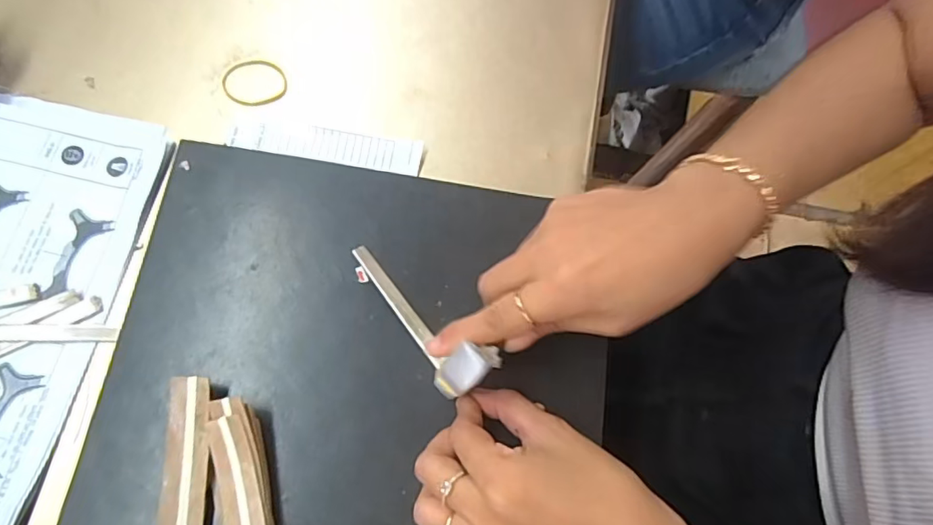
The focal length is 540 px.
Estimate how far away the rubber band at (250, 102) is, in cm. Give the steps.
Endpoints: (220, 83), (288, 83)
Actual size ≈ 5.2 cm
Size in pixels = 288 − 220 = 68 px
Distance from the camera = focal length × actual size ÷ size in pixels = 540 × 5.2 ÷ 68 = 41.3 cm
